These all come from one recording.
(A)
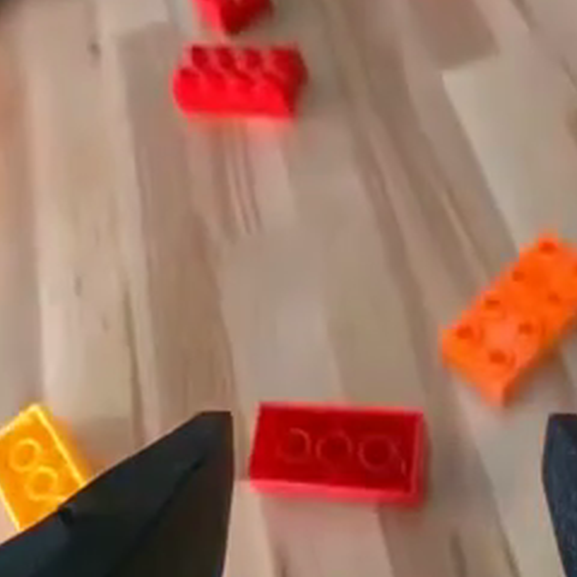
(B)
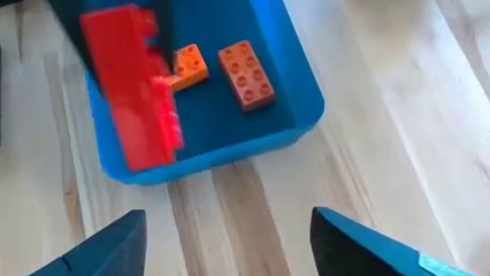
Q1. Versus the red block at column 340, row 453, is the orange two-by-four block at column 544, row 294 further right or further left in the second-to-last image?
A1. right

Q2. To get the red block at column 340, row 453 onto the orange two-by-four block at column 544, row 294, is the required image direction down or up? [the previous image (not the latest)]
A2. up

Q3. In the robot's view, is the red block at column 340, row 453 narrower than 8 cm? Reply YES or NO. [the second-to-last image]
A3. YES

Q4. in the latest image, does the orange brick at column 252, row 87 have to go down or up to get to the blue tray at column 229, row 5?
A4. up

